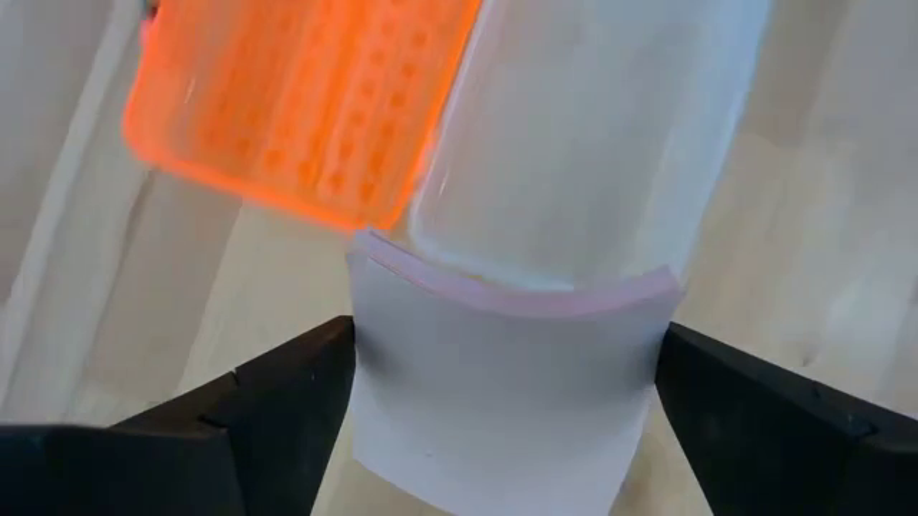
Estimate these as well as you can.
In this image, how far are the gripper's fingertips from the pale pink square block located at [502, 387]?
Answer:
0.5 inches
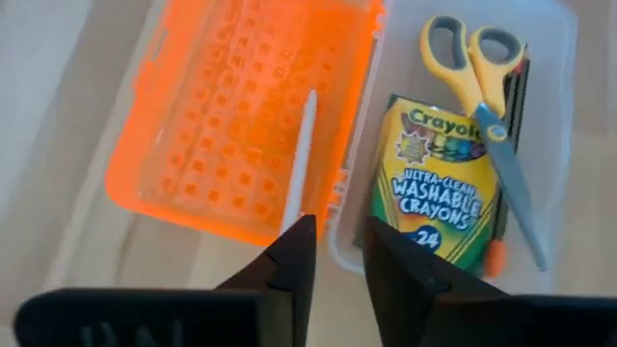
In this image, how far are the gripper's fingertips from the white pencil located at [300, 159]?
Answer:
4.8 inches
